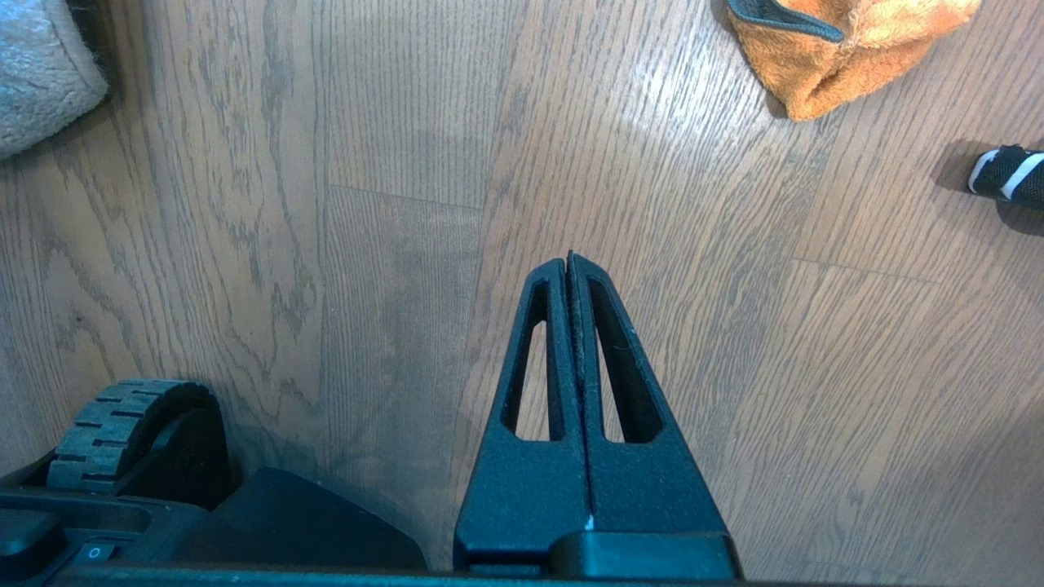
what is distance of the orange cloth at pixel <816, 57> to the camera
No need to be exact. around 34cm
